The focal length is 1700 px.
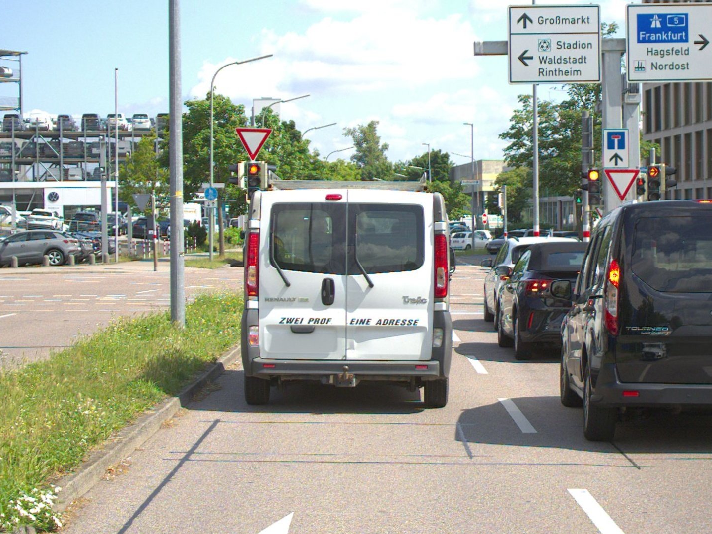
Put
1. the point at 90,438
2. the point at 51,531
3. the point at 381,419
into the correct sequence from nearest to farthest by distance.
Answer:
the point at 51,531, the point at 90,438, the point at 381,419

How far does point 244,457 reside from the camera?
12073 mm

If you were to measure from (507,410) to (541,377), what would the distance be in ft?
12.6

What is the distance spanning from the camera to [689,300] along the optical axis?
12.3 m

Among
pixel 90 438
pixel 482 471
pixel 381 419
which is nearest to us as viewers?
pixel 90 438

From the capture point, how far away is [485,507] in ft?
32.2

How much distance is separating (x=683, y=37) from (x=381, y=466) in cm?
2833

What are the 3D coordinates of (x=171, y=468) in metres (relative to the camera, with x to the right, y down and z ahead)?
(-1.22, 1.32, 11.25)

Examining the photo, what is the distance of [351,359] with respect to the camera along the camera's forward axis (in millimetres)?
14758

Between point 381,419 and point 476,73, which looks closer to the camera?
point 381,419

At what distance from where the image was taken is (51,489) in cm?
945

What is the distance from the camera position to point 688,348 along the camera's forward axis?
1226 centimetres

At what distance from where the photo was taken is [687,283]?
1243 cm

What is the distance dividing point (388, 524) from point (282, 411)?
19.6 feet

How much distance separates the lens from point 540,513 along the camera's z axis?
379 inches

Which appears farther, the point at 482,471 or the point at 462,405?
the point at 462,405

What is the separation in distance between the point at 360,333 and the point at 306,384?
0.97m

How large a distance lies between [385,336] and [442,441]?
200 centimetres

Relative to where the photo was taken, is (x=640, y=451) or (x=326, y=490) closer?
(x=326, y=490)

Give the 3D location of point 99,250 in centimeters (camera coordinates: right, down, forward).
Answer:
(-1163, -73, 7737)

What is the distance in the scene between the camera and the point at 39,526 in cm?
835

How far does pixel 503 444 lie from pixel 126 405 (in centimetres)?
300

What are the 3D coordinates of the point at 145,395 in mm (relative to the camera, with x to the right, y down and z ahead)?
(-1811, 1097, 14627)
